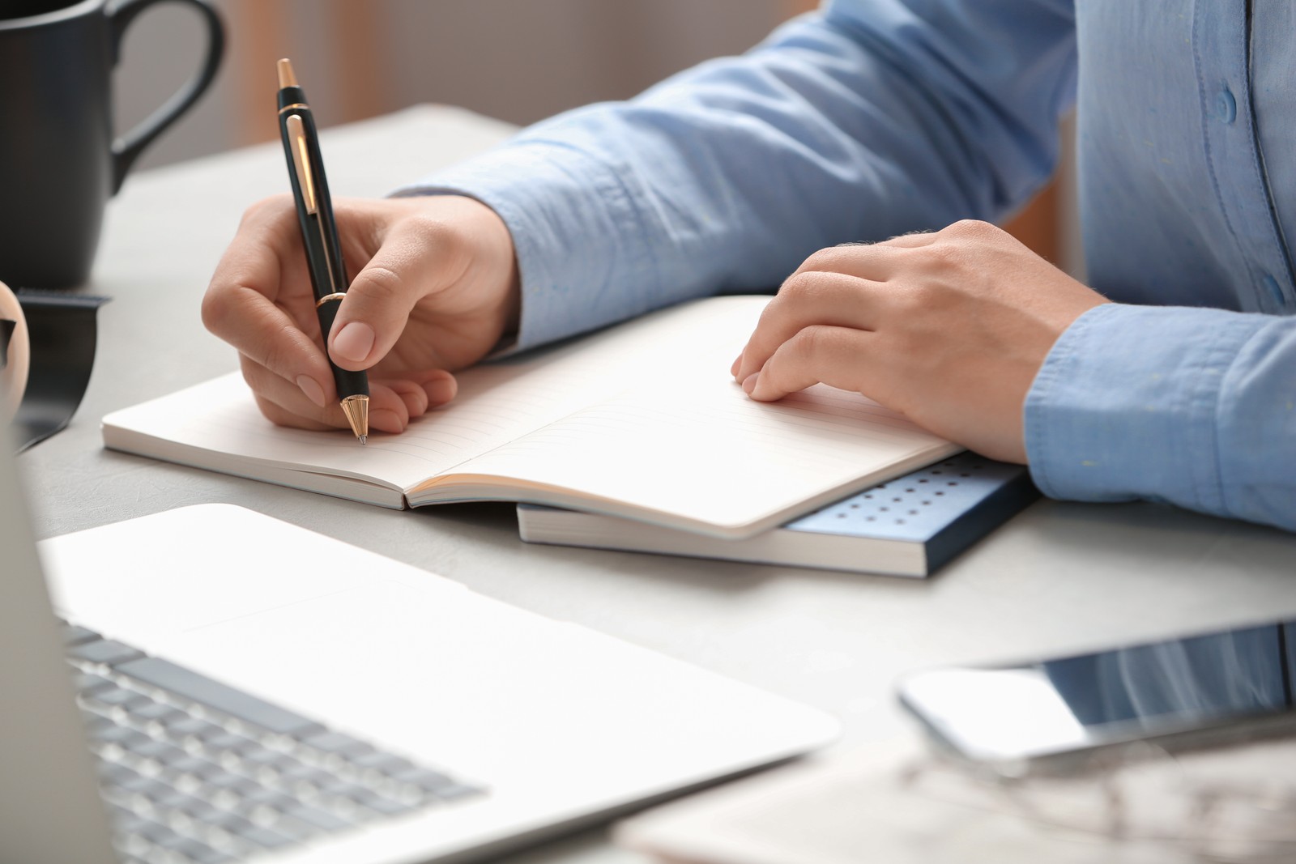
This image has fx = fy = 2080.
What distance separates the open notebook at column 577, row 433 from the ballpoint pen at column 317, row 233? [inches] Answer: Close to 5.7 inches.
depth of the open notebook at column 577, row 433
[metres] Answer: Roughly 0.660 metres.
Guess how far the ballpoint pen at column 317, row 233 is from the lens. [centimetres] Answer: Maybe 74.1 centimetres.
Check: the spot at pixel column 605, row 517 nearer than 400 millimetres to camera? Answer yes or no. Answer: no
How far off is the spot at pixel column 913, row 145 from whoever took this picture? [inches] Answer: Its depth is about 36.4 inches.
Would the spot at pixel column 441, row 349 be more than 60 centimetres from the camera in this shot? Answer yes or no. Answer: yes
